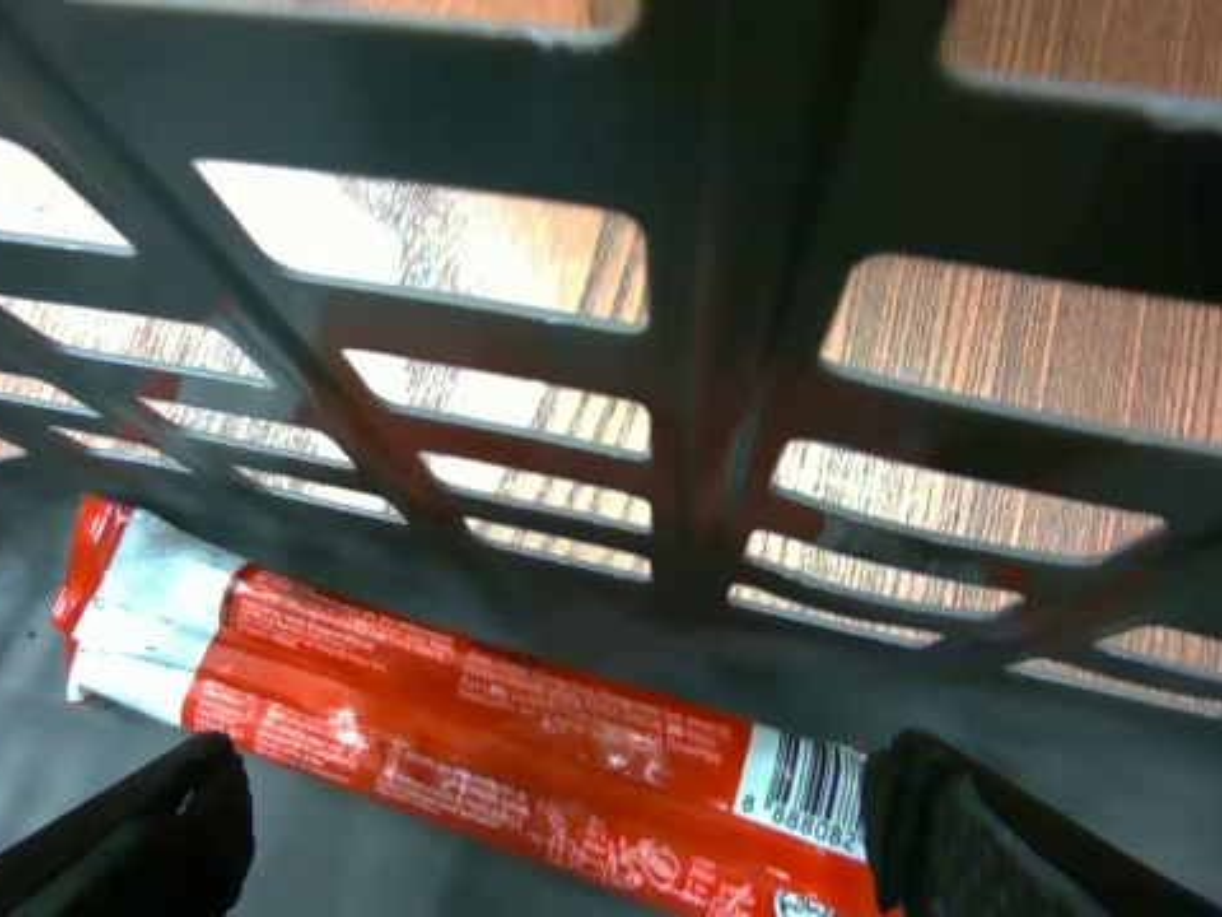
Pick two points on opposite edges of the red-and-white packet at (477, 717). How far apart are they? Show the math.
Physical size ≈ 2.6 cm
Endpoints: (442, 821), (500, 650)
Apparent size = √((500 − 442)² + (821 − 650)²) = 181 px
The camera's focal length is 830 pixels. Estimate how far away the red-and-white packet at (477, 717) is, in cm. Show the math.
Depth = focal length × physical size ÷ apparent size = 830 × 2.6 ÷ 181 = 11.9 cm
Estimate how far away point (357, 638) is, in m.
0.126
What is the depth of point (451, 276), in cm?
17.8
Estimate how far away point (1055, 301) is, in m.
0.163
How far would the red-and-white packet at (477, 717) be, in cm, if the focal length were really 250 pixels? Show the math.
Depth = focal length × physical size ÷ apparent size = 250 × 2.6 ÷ 181 = 3.6 cm
